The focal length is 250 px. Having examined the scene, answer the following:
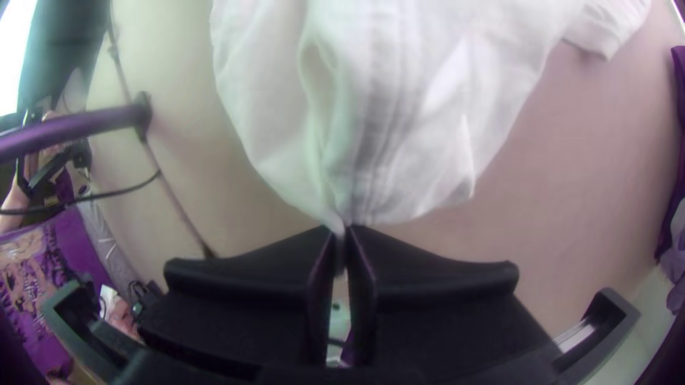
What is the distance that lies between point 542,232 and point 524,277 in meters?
0.045

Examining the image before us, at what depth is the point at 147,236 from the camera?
0.286 meters

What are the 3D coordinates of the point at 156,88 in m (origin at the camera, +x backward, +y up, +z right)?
(-0.206, 0.084, -0.208)

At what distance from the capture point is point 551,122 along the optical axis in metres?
0.121

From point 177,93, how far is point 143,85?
8.4cm

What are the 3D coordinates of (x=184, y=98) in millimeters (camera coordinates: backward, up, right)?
(-196, 63, -154)

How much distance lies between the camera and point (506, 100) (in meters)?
0.124

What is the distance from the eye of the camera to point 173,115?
205 mm

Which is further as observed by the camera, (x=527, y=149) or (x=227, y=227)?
(x=227, y=227)

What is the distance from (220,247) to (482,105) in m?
0.265

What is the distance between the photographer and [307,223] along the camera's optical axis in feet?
0.615

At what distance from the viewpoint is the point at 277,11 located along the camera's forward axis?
0.130 m

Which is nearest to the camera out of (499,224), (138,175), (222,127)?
(499,224)

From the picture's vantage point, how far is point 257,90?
144 millimetres

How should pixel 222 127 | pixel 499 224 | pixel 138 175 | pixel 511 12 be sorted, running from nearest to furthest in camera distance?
pixel 511 12 < pixel 499 224 < pixel 222 127 < pixel 138 175

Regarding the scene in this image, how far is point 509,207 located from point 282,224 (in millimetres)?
177

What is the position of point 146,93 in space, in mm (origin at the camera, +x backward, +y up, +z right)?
(-213, 84, -234)

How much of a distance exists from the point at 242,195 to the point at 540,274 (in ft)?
0.894

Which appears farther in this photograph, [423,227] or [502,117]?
[423,227]

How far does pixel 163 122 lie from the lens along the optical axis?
21.2 centimetres

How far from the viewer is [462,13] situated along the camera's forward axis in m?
0.116

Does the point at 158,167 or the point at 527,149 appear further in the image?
the point at 158,167

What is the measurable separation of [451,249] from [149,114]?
0.332 m
